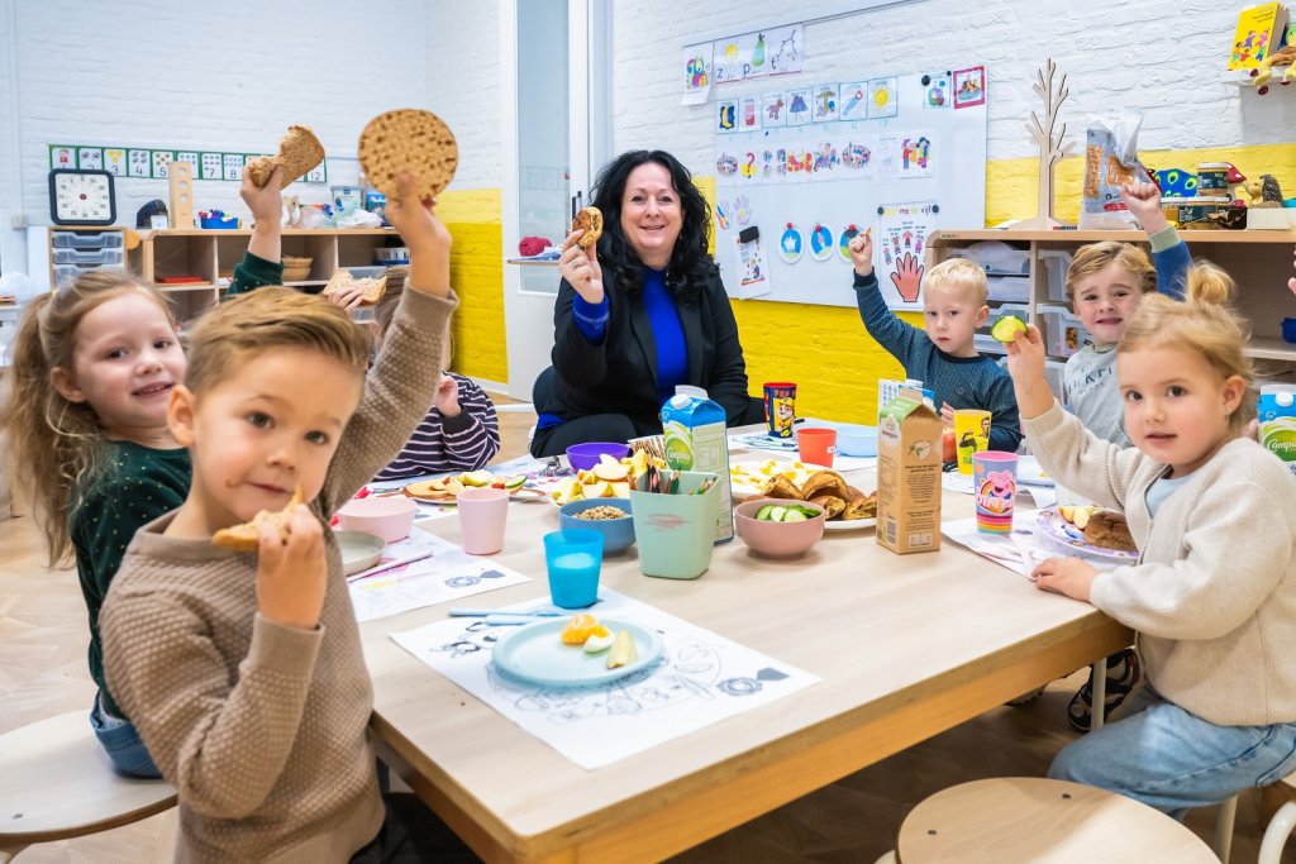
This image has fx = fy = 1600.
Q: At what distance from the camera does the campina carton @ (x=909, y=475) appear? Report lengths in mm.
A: around 2278 mm
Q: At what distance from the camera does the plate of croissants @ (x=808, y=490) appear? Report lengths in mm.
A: around 2448 mm
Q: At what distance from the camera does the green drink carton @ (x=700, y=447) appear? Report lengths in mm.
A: around 2310 mm
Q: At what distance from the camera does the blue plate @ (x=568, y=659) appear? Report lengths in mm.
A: around 1876 mm
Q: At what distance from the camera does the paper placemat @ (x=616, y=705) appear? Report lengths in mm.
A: around 1773 mm
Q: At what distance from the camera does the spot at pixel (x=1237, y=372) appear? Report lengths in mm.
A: around 2162 mm
